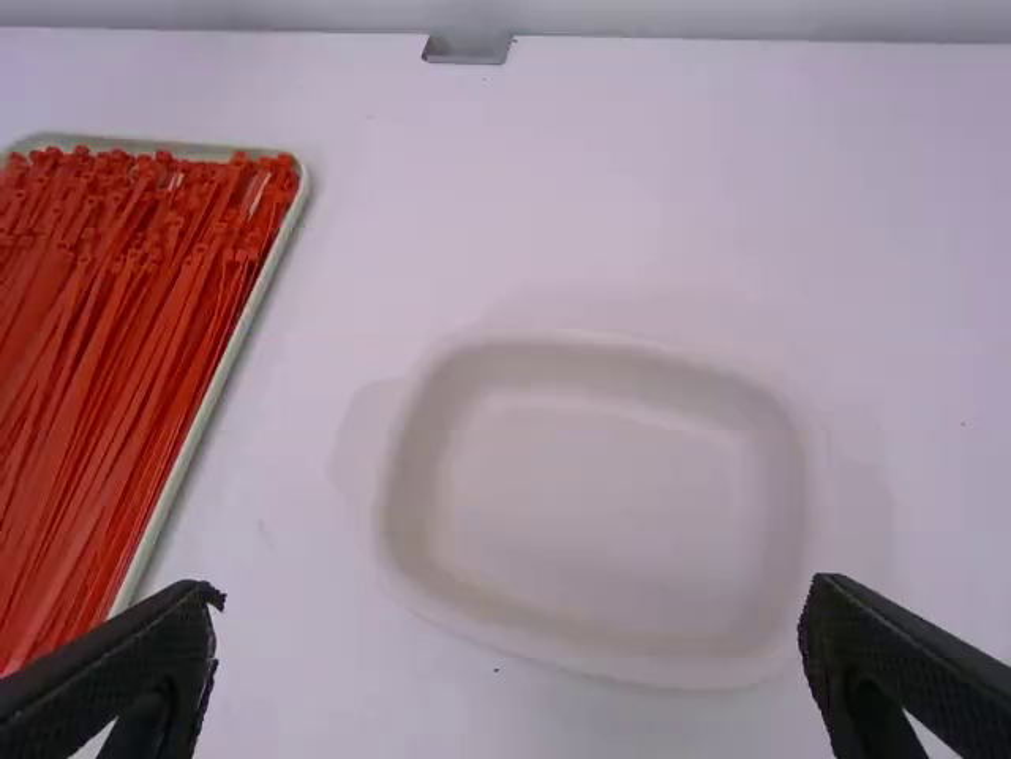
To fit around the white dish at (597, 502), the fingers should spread 183 millimeters.
